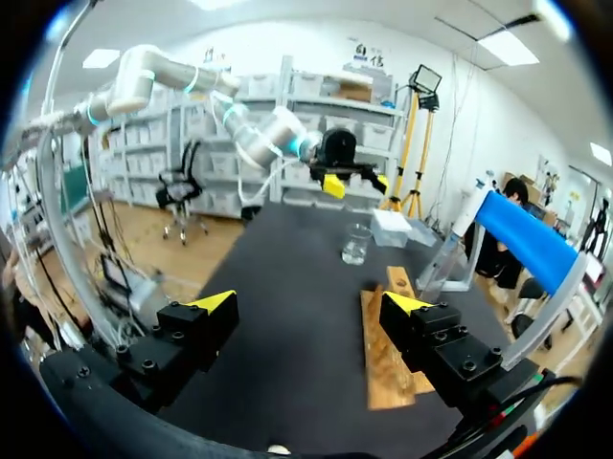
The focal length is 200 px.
the surface at (335, 288) distance from viewpoint: 0.41 m
far object the surface at (311, 190) vs the surface at (287, 376): the surface at (311, 190)
shallower of the surface at (305, 368) and the surface at (184, 145): the surface at (305, 368)
camera depth of the surface at (407, 119): 1.51 m
sensor-to-surface at (356, 188) distance: 1.94 m
the surface at (335, 288) to the surface at (287, 376) dist: 0.22 m
spatial distance the surface at (407, 119) to the surface at (184, 145): 2.35 m
